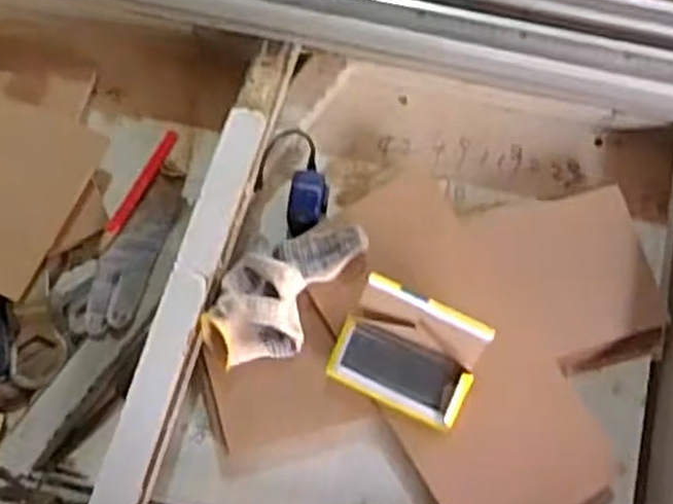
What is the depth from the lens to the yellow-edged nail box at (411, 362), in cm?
76.1
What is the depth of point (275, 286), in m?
0.76
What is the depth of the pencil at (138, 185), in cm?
83.5
